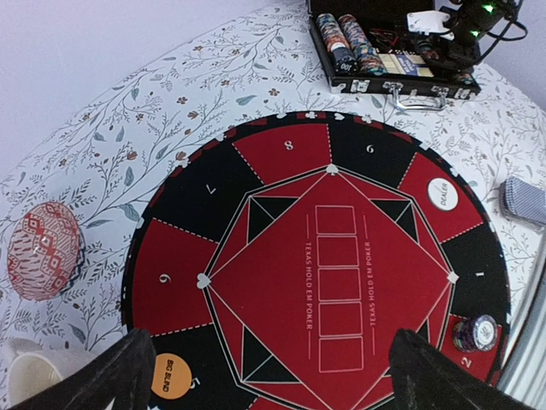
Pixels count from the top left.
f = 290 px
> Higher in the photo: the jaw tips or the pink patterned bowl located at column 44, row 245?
The pink patterned bowl located at column 44, row 245
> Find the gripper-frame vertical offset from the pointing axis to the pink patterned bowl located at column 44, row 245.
Down 3.4 inches
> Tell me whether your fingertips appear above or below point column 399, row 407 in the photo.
Above
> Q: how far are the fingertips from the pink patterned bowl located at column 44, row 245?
Roughly 13.6 inches
